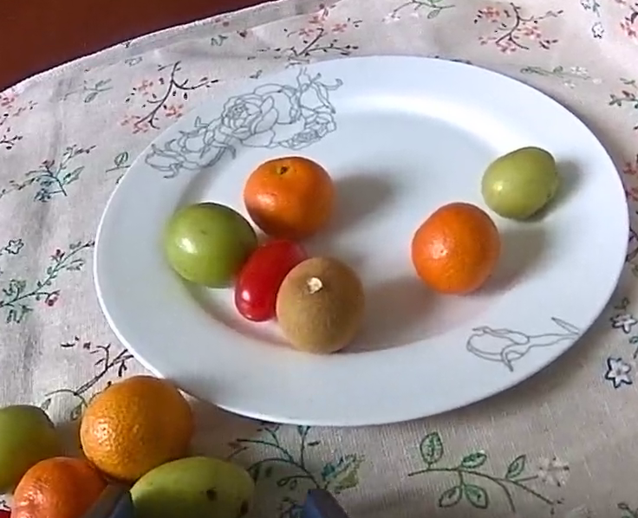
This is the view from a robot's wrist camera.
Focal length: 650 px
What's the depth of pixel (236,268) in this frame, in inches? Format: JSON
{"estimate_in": 8.6}
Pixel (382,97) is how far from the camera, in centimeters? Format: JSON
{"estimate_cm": 29.6}
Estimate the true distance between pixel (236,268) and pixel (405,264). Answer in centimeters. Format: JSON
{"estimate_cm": 5.9}
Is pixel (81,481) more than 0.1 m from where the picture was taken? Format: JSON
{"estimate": true}
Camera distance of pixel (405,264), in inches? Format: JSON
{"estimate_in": 8.9}
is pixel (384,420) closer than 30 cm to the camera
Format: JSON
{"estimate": true}
